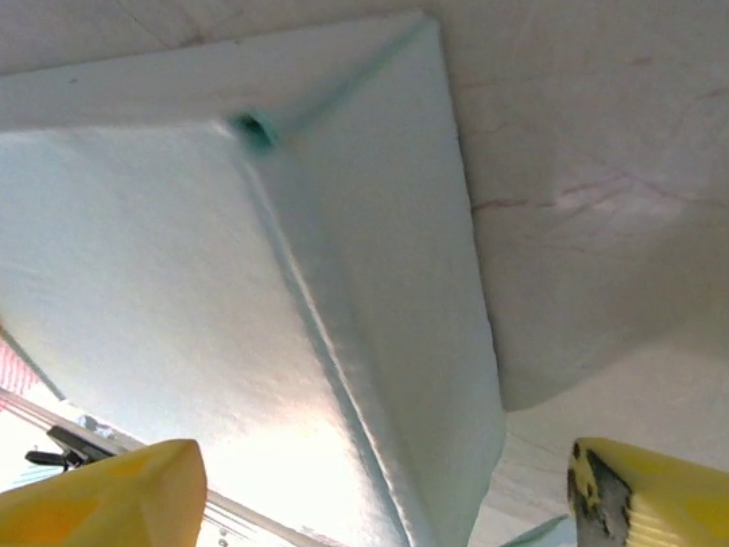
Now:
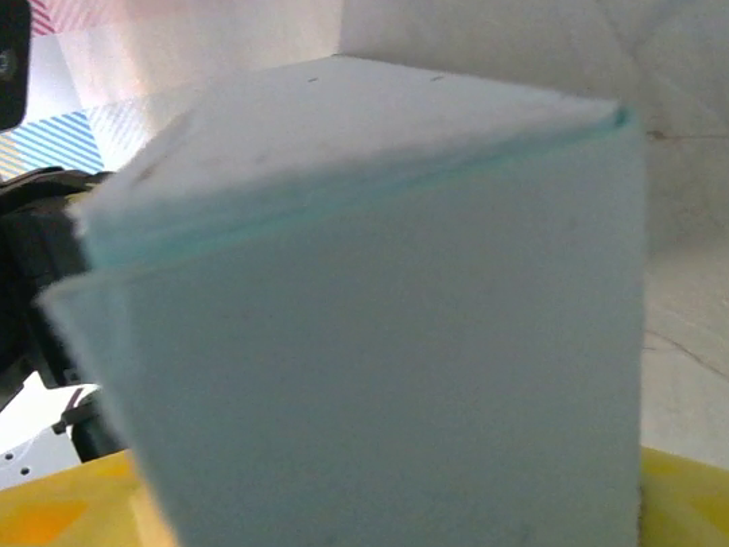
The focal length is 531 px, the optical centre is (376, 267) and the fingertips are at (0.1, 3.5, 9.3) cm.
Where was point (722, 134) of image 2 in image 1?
[229, 14]
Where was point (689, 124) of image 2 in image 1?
[207, 17]
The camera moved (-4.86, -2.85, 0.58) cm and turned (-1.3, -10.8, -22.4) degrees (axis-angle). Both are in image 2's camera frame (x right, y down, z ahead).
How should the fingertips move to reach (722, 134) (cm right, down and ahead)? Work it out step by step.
Same point in image 1: (229, 14)
Lens distortion: small
Corrected for the turn = (229, 14) rotated by (1.3, 10.8, 22.4) degrees = (437, -14)
Parallax in x = 437 - 722 = -285 px
Pixels from centre = 437 - 376 = 61 px
Depth = (focal length * move right - pixels from centre * move ahead) / parallax = (531 * (-4.86) - 61 * 0.58) / (-285) = (-2580.66 - 35.38) / (-285) = -2616.04 / (-285) = 9.2 cm
Right of the camera = (x - centre x) * depth / focal length = (722 - 376) * 9.2 / 531 = 6.0 cm
Down from the camera = (y - centre y) * depth / focal length = (134 - 267) * 9.2 / 531 = -2.3 cm
From the fingertips = (right, down, depth) - fingertips = (6.0, -2.3, 9.2) - (0.1, 3.5, 9.3) = (5.9, -5.8, -0.1) cm
Between the fingers? no
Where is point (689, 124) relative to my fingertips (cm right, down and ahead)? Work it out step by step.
Same point in image 1: (207, 17)
Lens distortion: small
Corrected for the turn = (207, 17) rotated by (1.3, 10.8, 22.4) degrees = (416, -18)
Parallax in x = 416 - 689 = -273 px
Pixels from centre = 416 - 376 = 40 px
Depth = (focal length * move right - pixels from centre * move ahead) / parallax = (531 * (-4.86) - 40 * 0.58) / (-273) = (-2580.66 - 23.2) / (-273) = -2603.86 / (-273) = 9.5 cm
Right of the camera = (x - centre x) * depth / focal length = (689 - 376) * 9.5 / 531 = 5.6 cm
Down from the camera = (y - centre y) * depth / focal length = (124 - 267) * 9.5 / 531 = -2.6 cm
From the fingertips = (right, down, depth) - fingertips = (5.6, -2.6, 9.5) - (0.1, 3.5, 9.3) = (5.5, -6.1, 0.2) cm
Between the fingers? no
